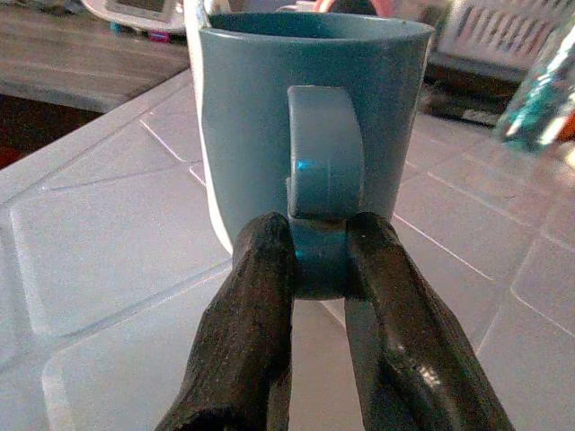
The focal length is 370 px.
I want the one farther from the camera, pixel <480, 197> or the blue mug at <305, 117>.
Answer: Pixel <480, 197>
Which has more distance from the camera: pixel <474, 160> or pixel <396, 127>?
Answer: Pixel <474, 160>
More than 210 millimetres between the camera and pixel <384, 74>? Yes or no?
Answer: No
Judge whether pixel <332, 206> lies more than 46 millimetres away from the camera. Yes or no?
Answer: Yes
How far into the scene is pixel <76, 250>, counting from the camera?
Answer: About 167 millimetres
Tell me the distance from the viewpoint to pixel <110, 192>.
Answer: About 217 millimetres
